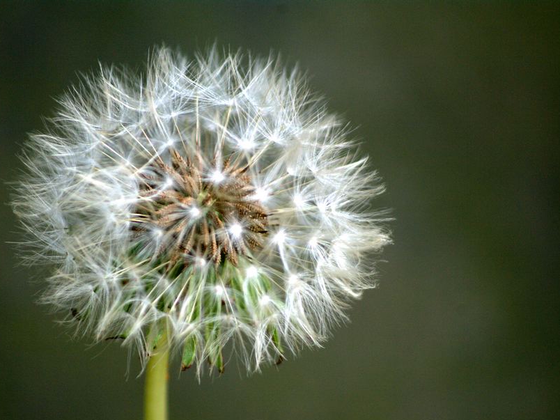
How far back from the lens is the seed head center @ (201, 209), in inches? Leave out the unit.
4.3
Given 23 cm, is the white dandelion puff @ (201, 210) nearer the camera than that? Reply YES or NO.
YES
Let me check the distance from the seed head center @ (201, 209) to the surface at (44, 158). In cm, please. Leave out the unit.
2.1
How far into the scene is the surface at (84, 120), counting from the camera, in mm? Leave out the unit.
118
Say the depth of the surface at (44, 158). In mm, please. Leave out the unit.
115
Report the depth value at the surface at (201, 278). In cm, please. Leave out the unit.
11.0
